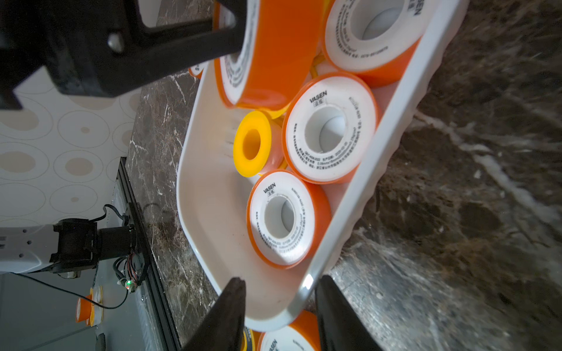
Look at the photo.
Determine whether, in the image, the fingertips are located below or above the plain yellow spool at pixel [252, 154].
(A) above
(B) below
(B) below
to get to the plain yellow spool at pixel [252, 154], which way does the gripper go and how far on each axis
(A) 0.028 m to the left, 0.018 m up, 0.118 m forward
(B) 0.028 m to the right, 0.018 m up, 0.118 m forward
(A) 0.028 m to the left, 0.018 m up, 0.118 m forward
